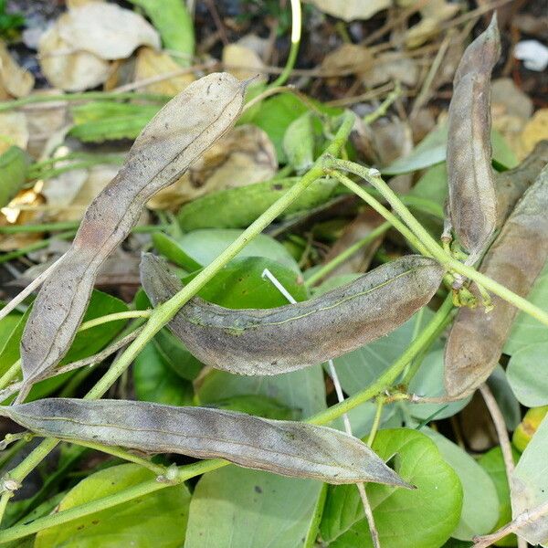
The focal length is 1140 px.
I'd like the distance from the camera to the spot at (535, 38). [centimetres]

About 46.4 centimetres.

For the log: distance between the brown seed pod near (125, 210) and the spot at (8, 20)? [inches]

About 7.1 inches.

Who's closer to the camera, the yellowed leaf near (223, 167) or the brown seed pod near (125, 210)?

The brown seed pod.

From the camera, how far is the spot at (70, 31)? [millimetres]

About 433 millimetres.

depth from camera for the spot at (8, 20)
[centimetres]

About 43.3 centimetres.

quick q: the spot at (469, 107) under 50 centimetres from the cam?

Yes.

